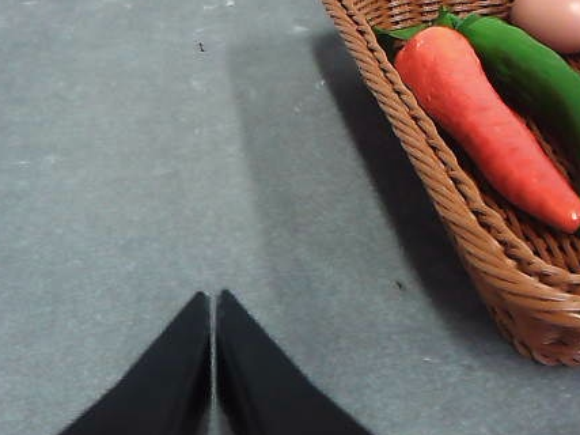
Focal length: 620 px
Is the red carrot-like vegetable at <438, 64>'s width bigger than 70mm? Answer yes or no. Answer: No.
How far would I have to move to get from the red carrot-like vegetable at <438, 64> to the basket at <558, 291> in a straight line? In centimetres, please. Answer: Approximately 16.8cm.
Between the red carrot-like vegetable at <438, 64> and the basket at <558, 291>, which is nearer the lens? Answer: The basket.
